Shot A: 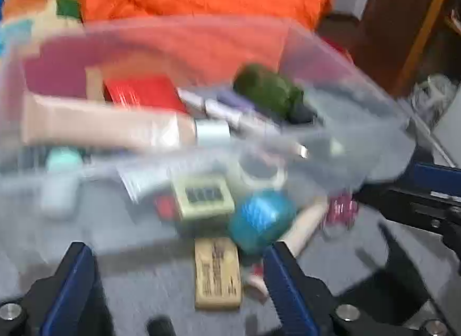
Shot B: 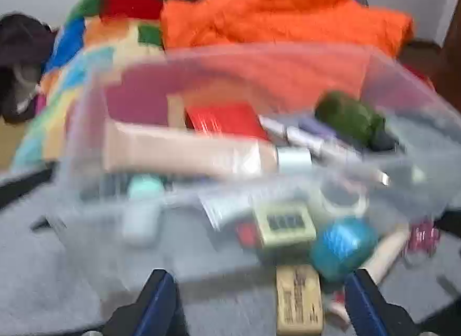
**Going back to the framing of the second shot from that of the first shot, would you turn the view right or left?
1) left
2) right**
1

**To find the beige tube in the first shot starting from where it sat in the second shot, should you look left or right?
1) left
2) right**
1

